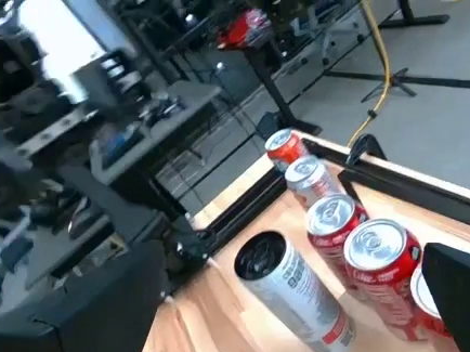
**Suppose a light puff of air blows the red can @ (x=336, y=214) slightly toward the camera's right. Do the red can @ (x=336, y=214) and the black lid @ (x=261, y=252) end up further apart or closer together?**
Further apart.

**Suppose the image is mirrored so that its left and right trade places. Is the red can @ (x=336, y=214) then on the left or right side?**
Left.

